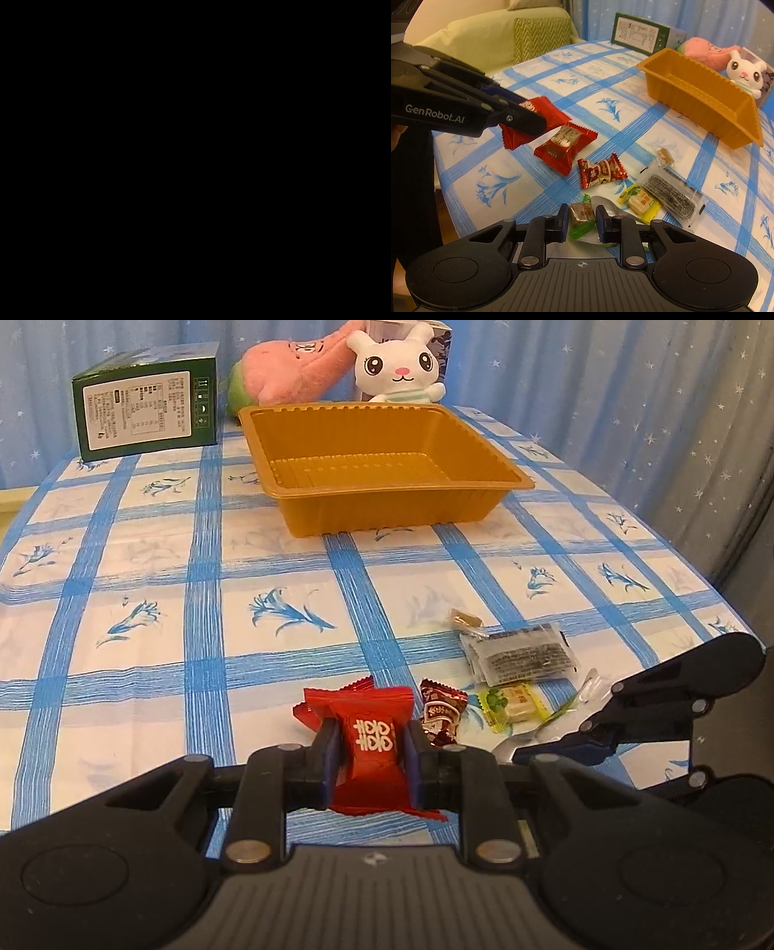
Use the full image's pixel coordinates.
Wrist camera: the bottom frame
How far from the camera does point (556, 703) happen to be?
28.3 centimetres

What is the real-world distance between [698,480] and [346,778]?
1371 mm

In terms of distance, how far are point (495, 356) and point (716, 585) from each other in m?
1.030

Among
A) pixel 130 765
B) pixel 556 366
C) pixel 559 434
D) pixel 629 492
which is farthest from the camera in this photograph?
pixel 629 492

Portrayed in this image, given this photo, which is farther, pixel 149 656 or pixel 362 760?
pixel 149 656

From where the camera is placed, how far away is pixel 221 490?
1.360 feet

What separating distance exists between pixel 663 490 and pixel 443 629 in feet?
3.728

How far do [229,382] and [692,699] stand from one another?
67.9cm

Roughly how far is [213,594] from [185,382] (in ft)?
1.110

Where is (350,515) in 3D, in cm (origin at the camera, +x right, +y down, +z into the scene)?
(-3.2, -10.6, 36.7)

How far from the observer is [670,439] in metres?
0.889

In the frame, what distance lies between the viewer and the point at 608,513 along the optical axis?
0.533 metres

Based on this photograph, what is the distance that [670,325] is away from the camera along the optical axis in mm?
667

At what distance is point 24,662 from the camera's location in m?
0.225

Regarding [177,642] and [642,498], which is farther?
[642,498]

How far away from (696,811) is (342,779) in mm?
132

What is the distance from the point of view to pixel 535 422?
2.809 ft

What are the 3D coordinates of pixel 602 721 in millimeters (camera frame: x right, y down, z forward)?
(106, 43, 189)

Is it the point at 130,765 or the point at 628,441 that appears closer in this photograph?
the point at 130,765

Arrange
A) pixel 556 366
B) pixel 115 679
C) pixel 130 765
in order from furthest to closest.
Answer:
pixel 556 366 → pixel 115 679 → pixel 130 765

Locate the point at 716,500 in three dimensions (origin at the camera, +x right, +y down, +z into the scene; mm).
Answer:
(1013, -399, 968)

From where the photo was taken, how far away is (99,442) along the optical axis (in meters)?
0.434

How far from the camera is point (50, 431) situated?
73.6cm
